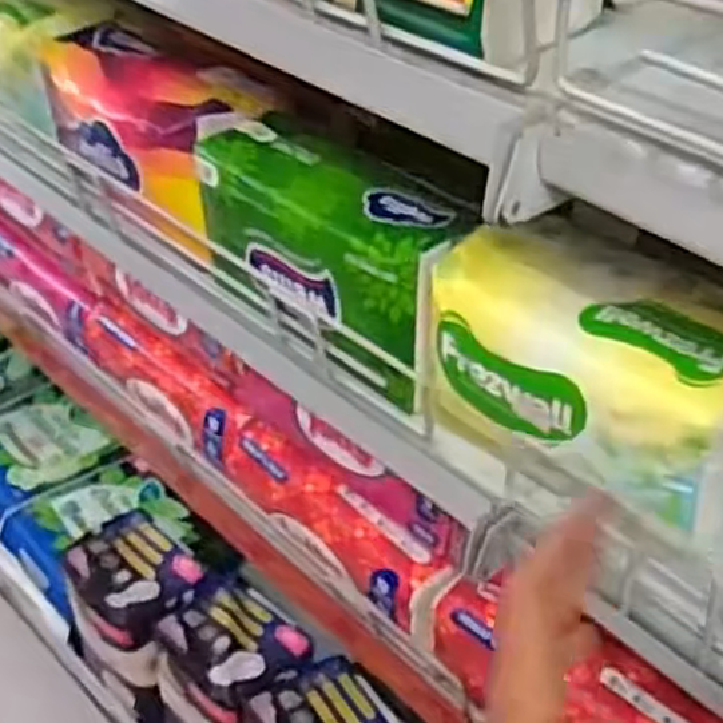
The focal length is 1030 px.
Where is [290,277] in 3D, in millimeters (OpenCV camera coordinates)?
(-38, -44, 558)

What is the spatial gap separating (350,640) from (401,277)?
37.3 cm

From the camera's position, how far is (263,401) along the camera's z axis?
2.168 feet

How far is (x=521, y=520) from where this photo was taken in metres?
0.487

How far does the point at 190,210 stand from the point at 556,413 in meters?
0.273

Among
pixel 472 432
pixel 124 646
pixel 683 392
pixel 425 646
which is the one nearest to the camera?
pixel 683 392

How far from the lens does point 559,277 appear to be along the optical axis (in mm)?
467

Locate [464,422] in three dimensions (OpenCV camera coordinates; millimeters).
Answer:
(50, 30, 502)

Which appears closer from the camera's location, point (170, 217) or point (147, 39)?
point (170, 217)

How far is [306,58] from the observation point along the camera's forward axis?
1.536 feet

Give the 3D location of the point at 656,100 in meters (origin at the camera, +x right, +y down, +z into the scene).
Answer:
(0.107, -0.093, 0.381)

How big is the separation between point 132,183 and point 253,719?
14.62 inches

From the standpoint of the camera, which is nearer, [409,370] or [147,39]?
[409,370]

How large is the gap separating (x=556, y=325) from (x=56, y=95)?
0.399m

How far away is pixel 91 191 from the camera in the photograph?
2.319ft

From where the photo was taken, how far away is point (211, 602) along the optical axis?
0.801 m

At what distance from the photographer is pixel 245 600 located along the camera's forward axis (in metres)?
0.810

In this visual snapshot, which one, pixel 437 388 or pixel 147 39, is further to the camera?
pixel 147 39

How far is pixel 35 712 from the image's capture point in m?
1.108

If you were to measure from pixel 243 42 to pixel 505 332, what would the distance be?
0.627ft

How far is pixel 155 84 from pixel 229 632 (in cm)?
39.7

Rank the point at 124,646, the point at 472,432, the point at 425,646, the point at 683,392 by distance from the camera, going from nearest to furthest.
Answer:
the point at 683,392 < the point at 472,432 < the point at 425,646 < the point at 124,646

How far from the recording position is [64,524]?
3.202 feet
